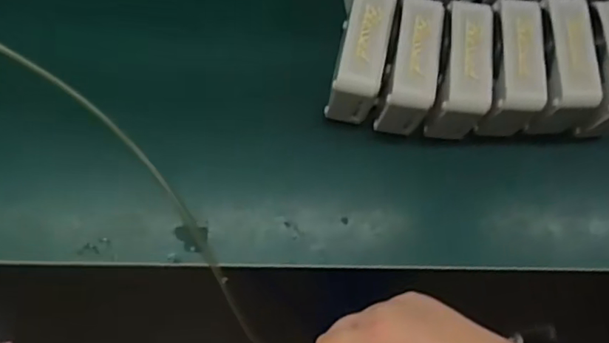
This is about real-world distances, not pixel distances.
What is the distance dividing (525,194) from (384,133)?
17.4 cm

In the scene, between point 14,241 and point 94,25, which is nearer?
point 14,241

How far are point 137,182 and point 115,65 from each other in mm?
176

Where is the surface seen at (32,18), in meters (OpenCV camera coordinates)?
(-0.333, -0.185, 0.694)

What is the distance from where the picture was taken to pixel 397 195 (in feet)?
2.143

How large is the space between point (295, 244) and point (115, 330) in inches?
10.06

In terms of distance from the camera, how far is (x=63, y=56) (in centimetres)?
70.4

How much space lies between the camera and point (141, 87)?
0.730 m

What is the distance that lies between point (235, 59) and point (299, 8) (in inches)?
4.24

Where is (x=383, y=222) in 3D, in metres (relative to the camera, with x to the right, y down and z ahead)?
(0.087, 0.058, 0.641)

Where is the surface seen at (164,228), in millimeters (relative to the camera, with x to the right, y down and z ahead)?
(-156, 64, 624)

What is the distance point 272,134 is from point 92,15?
0.273 m

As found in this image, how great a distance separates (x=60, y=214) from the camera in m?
0.623

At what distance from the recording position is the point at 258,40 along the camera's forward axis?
75.3cm

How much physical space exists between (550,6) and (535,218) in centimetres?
23.0

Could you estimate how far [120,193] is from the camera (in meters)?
0.636

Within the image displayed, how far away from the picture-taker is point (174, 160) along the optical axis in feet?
2.178

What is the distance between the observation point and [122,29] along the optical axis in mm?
726

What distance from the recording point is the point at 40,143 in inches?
25.38

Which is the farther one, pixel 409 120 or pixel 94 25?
pixel 94 25

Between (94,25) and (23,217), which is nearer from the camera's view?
(23,217)
